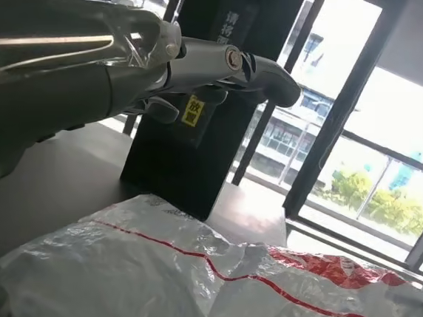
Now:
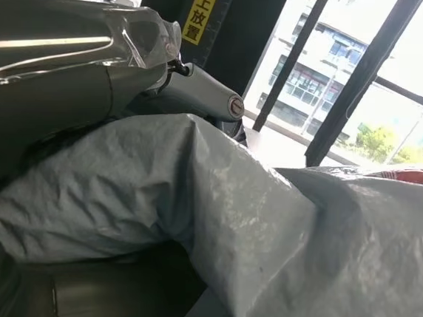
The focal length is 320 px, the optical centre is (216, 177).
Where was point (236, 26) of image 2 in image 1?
[224, 113]
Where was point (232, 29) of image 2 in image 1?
[222, 115]
